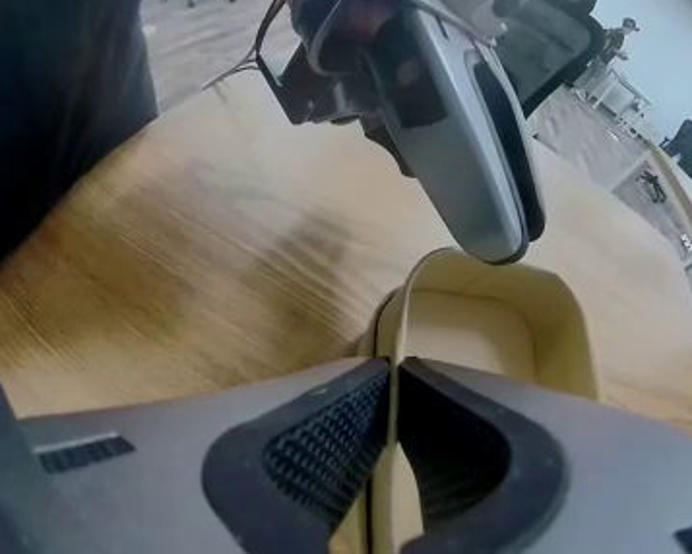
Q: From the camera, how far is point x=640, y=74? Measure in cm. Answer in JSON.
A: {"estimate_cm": 243.8}
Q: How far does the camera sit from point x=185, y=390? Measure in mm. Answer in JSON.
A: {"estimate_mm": 158}
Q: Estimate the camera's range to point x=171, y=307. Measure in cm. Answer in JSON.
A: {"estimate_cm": 17.4}
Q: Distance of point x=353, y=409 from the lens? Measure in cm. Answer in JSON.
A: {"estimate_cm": 9.2}
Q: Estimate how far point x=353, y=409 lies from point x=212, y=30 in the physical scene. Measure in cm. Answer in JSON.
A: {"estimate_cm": 253.4}
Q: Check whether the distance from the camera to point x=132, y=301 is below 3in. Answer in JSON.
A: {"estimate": false}
